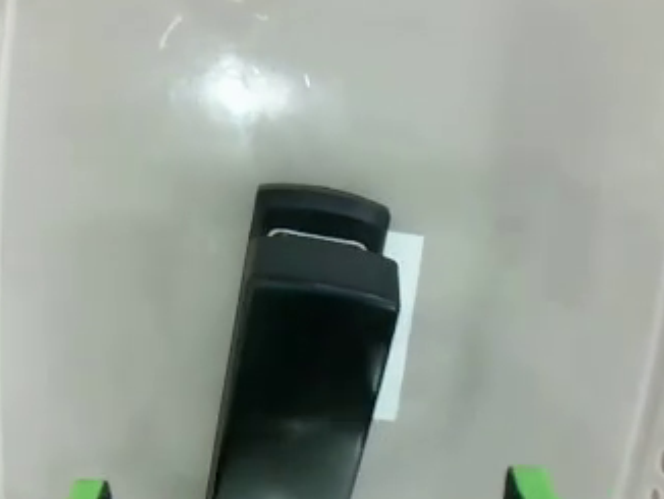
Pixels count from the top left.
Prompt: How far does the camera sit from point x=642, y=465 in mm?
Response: 197

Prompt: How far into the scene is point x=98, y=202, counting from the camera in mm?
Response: 180

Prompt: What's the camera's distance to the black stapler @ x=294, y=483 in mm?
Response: 146

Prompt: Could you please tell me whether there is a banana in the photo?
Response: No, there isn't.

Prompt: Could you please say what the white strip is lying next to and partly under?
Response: The black stapler.

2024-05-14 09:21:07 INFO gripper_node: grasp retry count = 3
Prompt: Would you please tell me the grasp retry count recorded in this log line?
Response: The grasp retry count is 3.

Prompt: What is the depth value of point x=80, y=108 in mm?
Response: 176

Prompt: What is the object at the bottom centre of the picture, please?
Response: A black stapler.

